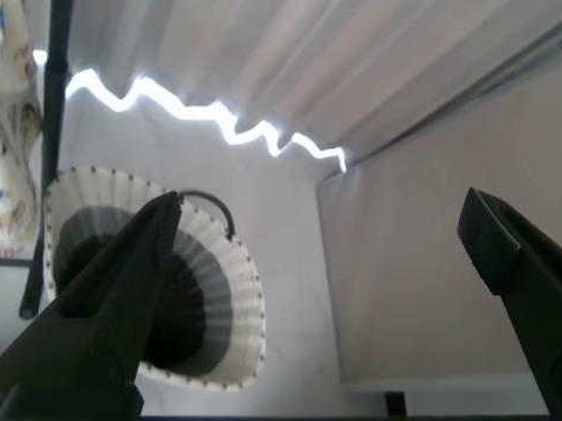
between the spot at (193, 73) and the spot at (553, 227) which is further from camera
The spot at (193, 73)

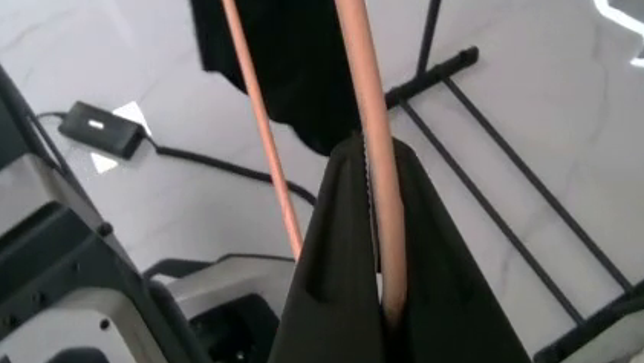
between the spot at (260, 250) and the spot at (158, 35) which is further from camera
The spot at (158, 35)

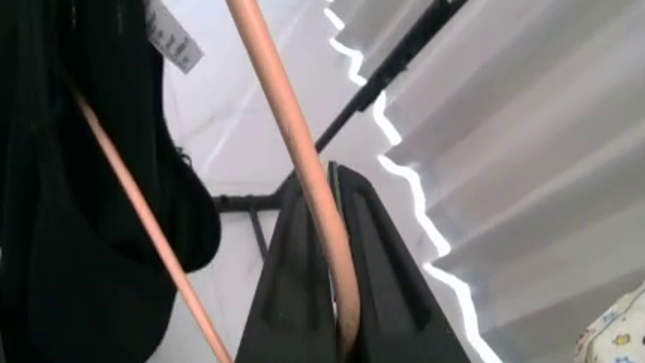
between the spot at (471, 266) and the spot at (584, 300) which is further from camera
The spot at (471, 266)

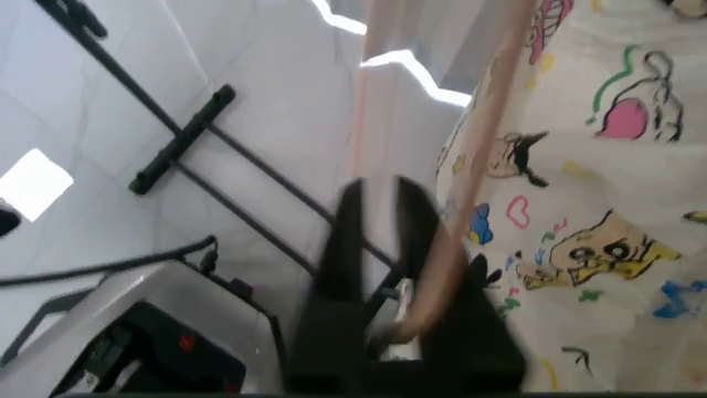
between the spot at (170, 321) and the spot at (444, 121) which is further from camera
The spot at (444, 121)

